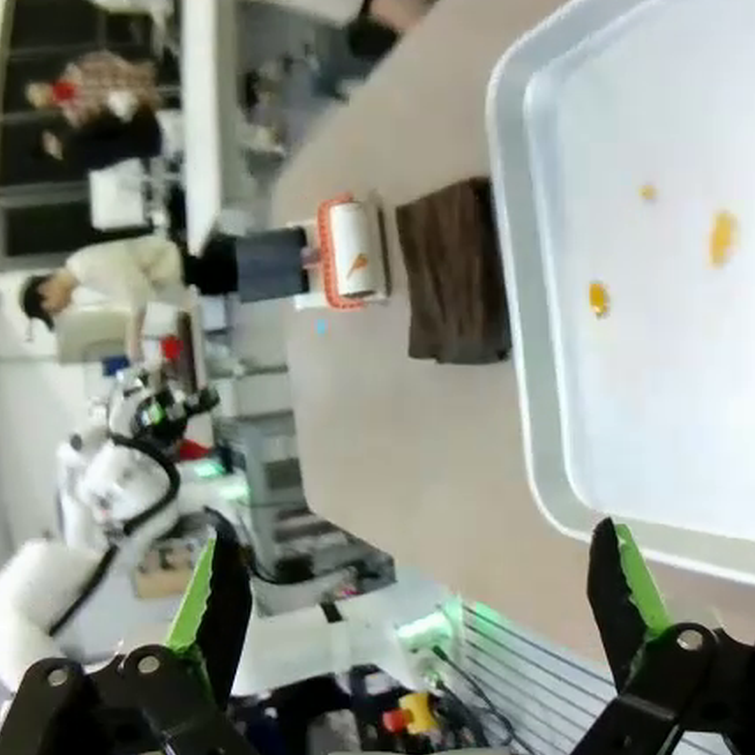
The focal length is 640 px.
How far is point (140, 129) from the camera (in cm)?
382.8
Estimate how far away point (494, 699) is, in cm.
87.2
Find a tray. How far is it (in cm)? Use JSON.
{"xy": [692, 147], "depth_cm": 33.2}
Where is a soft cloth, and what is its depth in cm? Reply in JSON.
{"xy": [448, 233], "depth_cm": 58.2}
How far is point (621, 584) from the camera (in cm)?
11.0
